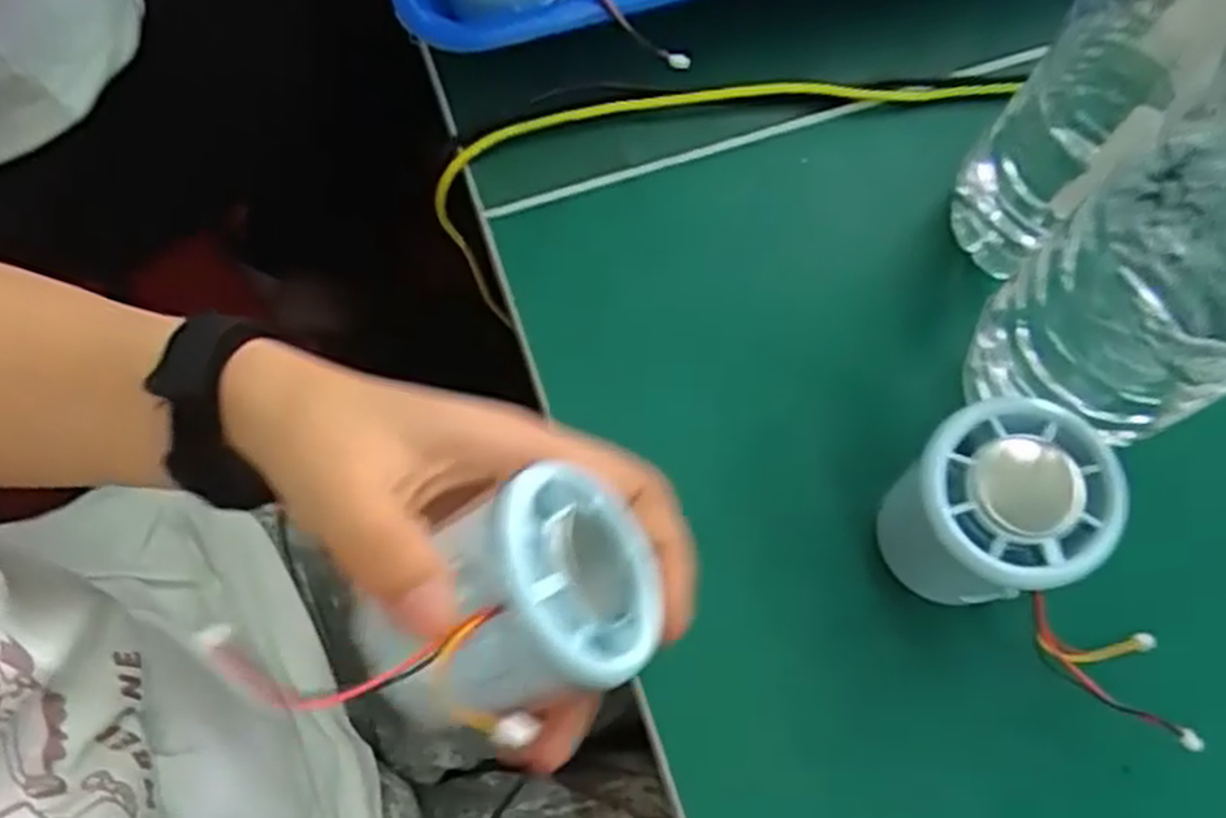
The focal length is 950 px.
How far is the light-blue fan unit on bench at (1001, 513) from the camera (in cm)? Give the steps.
Endpoints: (877, 511), (1128, 510)
Real size ≈ 7.9 cm
Size in the image = √((1128 − 877)² + (511 − 510)²) = 251 px
Depth = focal length × real size / size in the image = 950 × 7.9 / 251 = 29.9 cm
